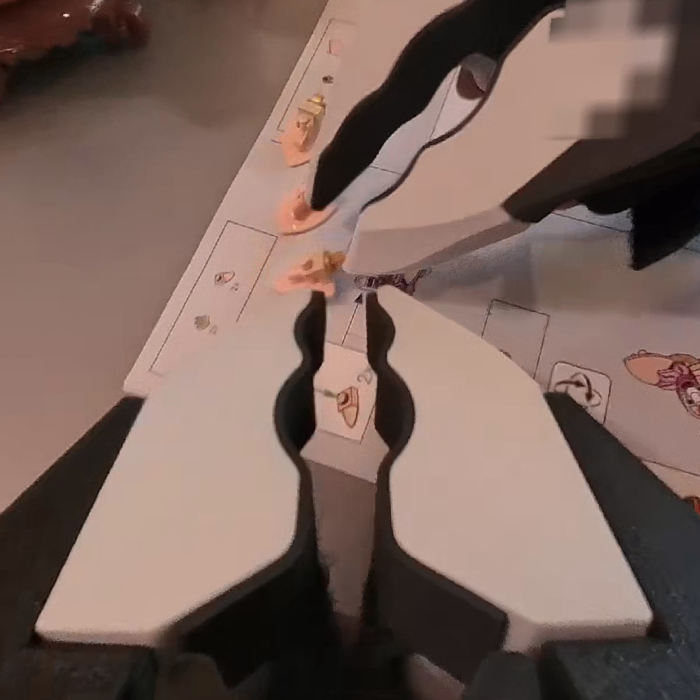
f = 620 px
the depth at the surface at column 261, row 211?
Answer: 200 millimeters.
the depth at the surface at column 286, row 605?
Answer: 71 millimeters.
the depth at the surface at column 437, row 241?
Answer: 148 millimeters.
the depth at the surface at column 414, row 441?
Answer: 88 millimeters.
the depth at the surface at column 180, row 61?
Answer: 227 millimeters.
